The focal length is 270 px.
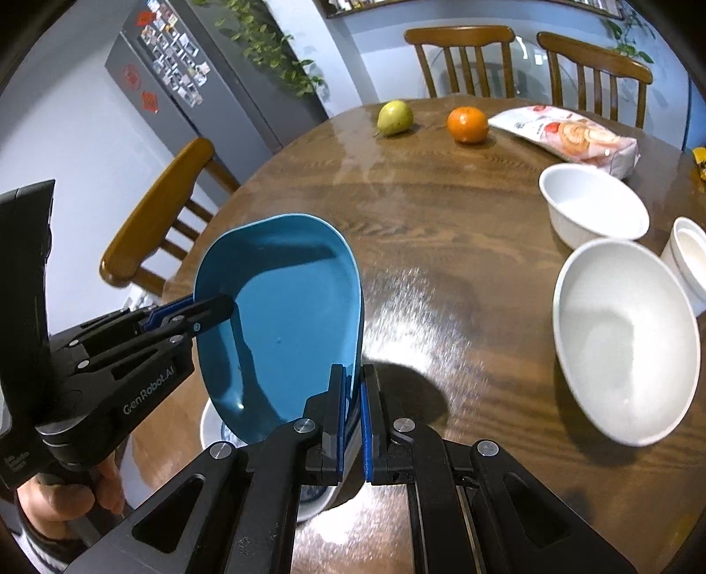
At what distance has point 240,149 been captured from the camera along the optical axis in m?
1.108

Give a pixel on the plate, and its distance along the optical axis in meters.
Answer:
(283,322), 0.149 meters

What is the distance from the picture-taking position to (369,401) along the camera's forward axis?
0.090 metres

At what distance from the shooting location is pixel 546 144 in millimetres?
236

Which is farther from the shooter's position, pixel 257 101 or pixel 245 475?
pixel 257 101

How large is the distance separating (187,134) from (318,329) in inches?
62.64

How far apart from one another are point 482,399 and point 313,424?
5.55 inches

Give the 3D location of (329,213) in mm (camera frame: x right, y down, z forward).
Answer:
(-27, -113, 333)

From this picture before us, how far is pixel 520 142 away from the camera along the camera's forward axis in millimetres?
283

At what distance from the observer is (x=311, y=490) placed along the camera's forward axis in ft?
0.540

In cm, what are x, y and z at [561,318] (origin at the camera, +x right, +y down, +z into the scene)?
(13.1, 1.0, 13.1)

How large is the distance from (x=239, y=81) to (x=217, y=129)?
11.64 inches

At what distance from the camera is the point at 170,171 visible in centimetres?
47.4

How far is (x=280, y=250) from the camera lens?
0.485ft

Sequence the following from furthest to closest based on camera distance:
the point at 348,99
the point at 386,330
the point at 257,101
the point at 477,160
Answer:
the point at 348,99, the point at 257,101, the point at 477,160, the point at 386,330

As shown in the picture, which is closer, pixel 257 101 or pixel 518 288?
pixel 518 288

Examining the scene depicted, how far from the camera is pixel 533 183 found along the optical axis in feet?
0.792

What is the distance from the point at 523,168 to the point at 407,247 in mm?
195
